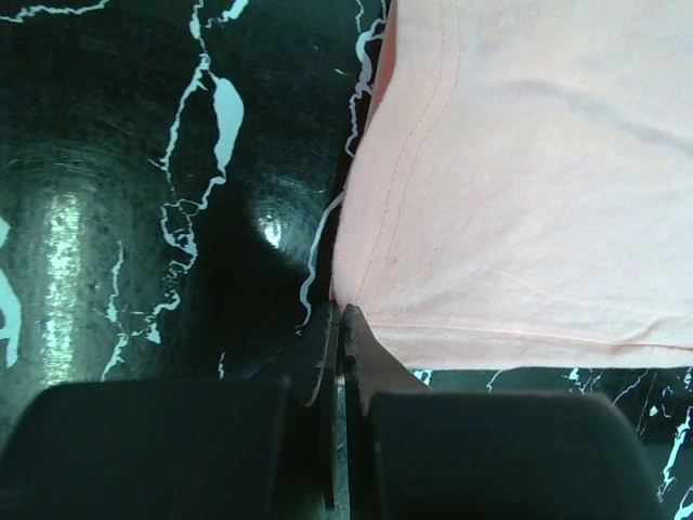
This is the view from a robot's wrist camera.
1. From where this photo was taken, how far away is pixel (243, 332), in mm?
About 144 mm from the camera.
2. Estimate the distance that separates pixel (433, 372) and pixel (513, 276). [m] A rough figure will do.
It's about 0.05 m.
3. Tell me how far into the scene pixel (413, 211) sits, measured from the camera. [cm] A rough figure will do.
Approximately 16 cm.
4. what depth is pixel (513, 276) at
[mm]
176 mm, roughly.
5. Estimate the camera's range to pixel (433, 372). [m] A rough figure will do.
That's 0.18 m.
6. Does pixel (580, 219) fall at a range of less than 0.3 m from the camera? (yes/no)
Yes.
